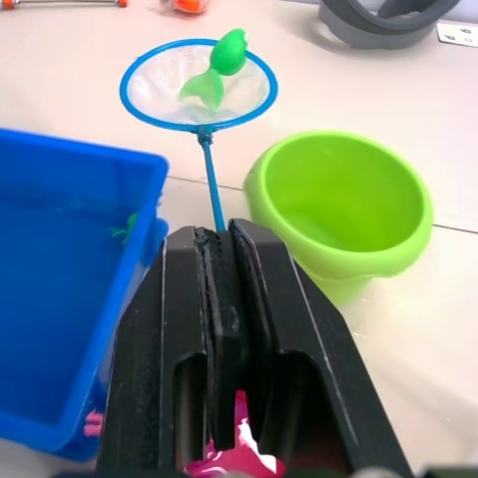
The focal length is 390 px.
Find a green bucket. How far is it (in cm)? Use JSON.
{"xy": [338, 211], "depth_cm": 30.6}
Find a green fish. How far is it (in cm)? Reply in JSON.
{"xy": [215, 67], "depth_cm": 19.2}
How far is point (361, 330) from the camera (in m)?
0.284
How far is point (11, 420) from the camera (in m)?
0.181
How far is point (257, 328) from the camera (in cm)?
6.3
